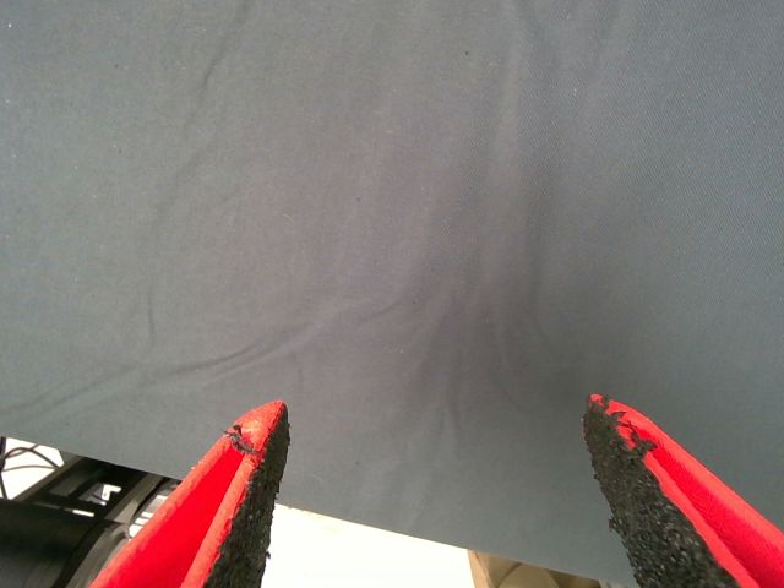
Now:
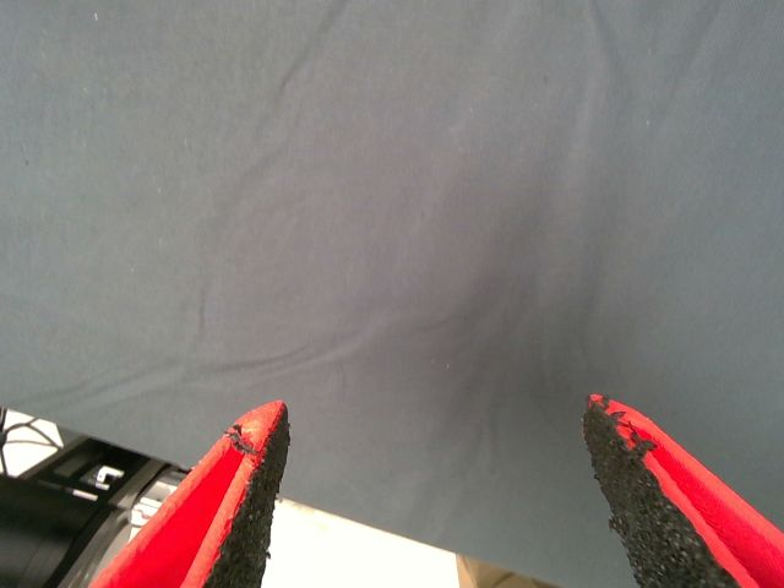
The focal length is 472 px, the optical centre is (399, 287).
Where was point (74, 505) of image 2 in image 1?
[68, 523]
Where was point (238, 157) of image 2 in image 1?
[168, 157]
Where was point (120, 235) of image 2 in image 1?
[61, 245]
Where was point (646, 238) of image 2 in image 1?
[587, 206]
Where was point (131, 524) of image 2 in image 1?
[128, 537]
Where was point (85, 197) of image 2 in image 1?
[21, 209]
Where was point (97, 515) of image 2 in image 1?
[92, 530]
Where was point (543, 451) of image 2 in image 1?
[507, 430]
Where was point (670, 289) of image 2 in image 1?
[618, 256]
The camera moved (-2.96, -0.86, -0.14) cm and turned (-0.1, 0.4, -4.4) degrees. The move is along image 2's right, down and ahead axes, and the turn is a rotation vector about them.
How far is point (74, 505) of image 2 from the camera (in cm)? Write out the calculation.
Same point in image 1: (68, 523)
Lens distortion: small
With the camera's turn undone = (68, 523) rotated by (0.1, -0.4, 4.4) degrees = (46, 497)
Shift in x = 46 − 74 = -28 px
Pixels from centre = 46 − 399 = -353 px
Depth = (focal length × move right − pixels from centre × move ahead) / shift = (472 × (-2.96) − (-353) × (-0.14)) / (-28) = (-1397.12 − 49.42) / (-28) = -1446.54 / (-28) = 51.7 cm
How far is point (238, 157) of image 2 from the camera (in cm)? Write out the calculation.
Same point in image 1: (168, 157)
Lens distortion: small
With the camera's turn undone = (168, 157) rotated by (0.1, -0.4, 4.4) degrees = (175, 138)
Shift in x = 175 − 238 = -63 px
Pixels from centre = 175 − 399 = -224 px
Depth = (focal length × move right − pixels from centre × move ahead) / shift = (472 × (-2.96) − (-224) × (-0.14)) / (-63) = (-1397.12 − 31.36) / (-63) = -1428.48 / (-63) = 22.7 cm
